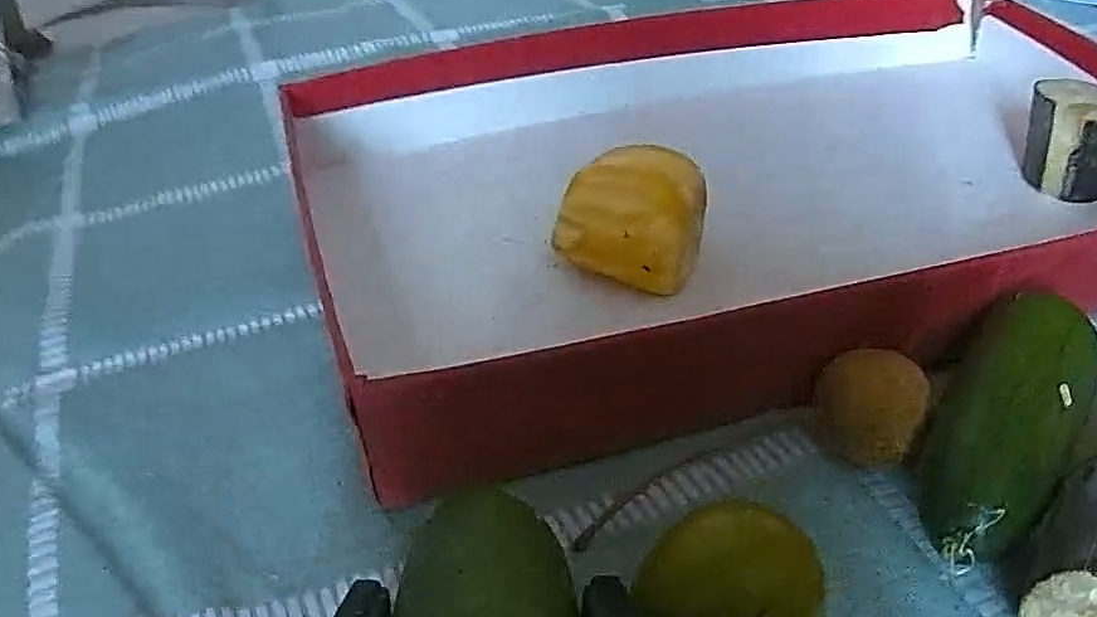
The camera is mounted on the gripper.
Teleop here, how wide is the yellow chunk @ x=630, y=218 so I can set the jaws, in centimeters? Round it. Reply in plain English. That'd be about 4 cm.
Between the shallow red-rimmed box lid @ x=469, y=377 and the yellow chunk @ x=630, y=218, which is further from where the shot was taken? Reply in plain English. Probably the yellow chunk.
